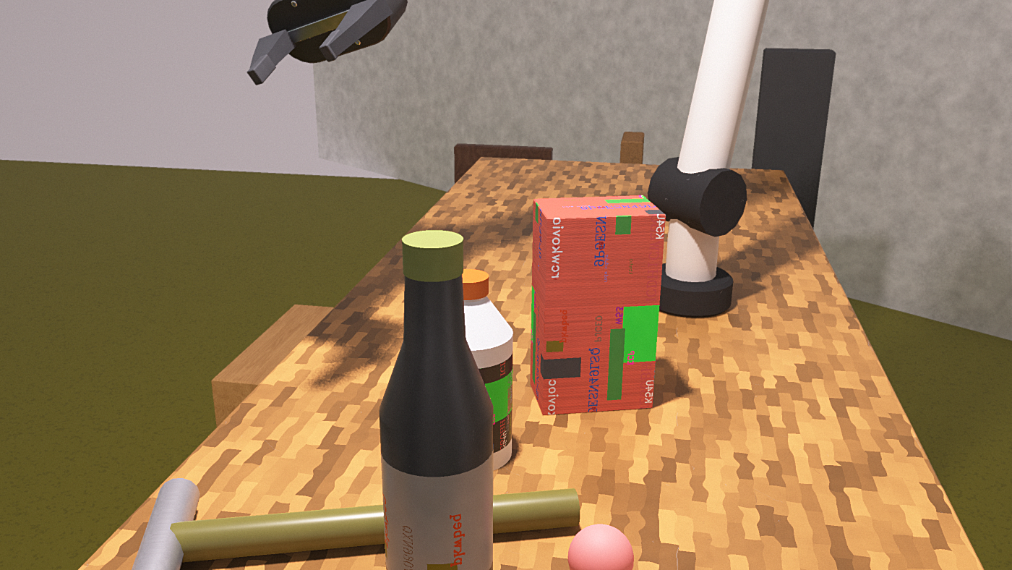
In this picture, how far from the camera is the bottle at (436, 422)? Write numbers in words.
forty-five centimetres
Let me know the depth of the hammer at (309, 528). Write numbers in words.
fifty-seven centimetres
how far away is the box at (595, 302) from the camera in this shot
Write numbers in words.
seventy-three centimetres
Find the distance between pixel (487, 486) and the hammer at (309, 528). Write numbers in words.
sixteen centimetres
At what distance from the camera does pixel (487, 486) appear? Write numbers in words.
forty-eight centimetres
